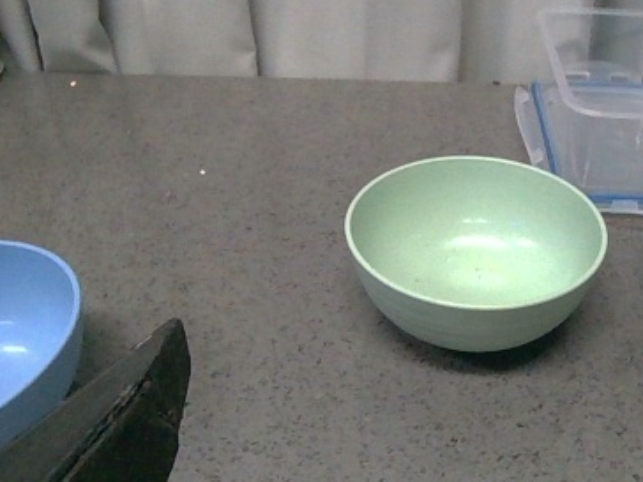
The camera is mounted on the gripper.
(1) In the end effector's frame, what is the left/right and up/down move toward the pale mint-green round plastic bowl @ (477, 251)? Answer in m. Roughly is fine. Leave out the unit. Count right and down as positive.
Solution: [+0.04, +0.19]
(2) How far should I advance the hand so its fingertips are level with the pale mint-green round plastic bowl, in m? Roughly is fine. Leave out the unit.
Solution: 0.28
